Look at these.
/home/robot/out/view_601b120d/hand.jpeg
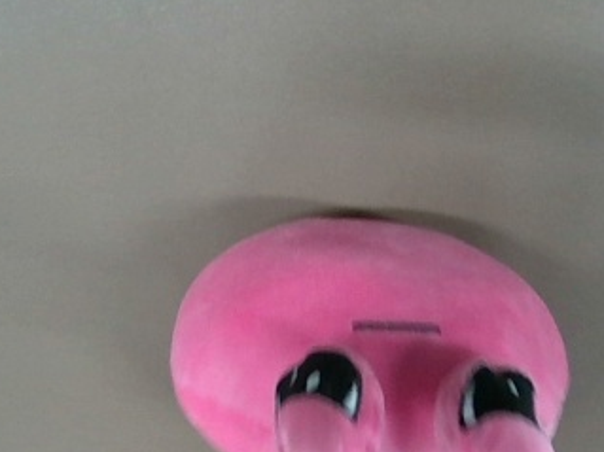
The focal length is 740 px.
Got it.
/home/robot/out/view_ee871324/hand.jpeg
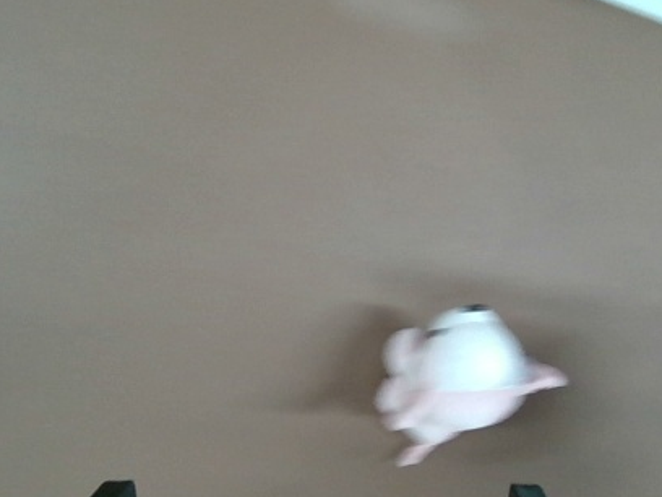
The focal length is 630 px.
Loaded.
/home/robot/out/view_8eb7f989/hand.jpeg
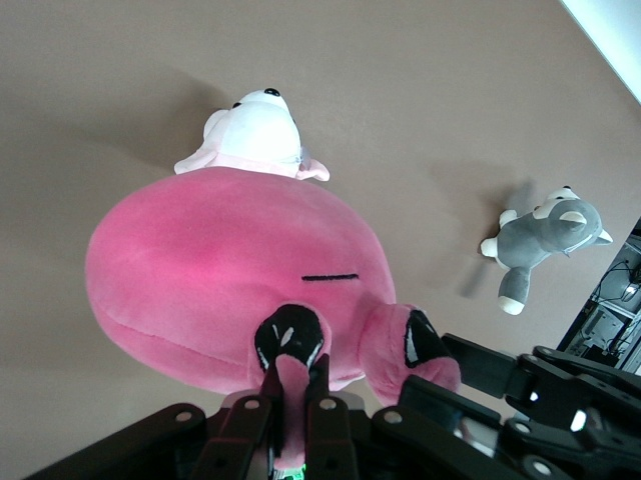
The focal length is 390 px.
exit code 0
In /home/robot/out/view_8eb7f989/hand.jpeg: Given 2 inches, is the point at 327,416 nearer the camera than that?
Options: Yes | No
No
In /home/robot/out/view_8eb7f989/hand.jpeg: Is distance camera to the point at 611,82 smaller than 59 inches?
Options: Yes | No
Yes
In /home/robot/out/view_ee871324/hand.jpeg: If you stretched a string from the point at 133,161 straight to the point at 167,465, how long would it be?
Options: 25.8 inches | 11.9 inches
11.9 inches
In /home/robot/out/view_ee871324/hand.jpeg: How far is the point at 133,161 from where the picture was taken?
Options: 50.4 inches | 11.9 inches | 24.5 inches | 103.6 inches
24.5 inches
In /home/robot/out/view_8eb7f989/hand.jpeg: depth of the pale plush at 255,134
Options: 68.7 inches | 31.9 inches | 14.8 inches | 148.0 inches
14.8 inches
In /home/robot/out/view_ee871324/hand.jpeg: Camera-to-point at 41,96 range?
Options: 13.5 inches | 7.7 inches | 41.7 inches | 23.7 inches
23.7 inches
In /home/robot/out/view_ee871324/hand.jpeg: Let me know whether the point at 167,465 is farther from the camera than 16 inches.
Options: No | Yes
Yes
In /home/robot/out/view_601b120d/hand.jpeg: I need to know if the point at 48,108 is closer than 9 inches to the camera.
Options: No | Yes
No
